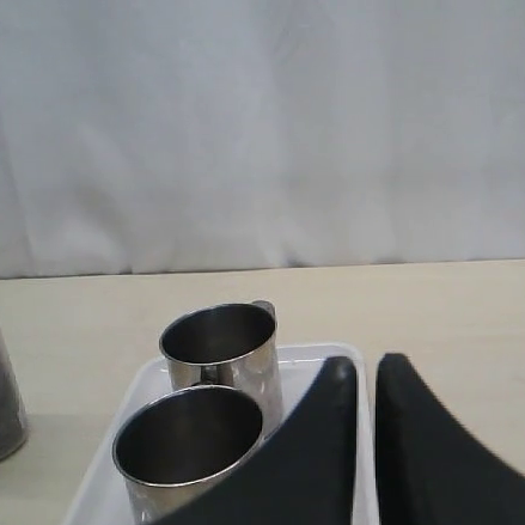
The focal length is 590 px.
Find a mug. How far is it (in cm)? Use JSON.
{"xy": [223, 343], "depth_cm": 47.6}
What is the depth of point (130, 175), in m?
0.67
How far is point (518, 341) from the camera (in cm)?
55.3
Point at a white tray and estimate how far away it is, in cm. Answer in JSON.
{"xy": [98, 517], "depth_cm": 38.3}
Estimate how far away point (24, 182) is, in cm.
67.3
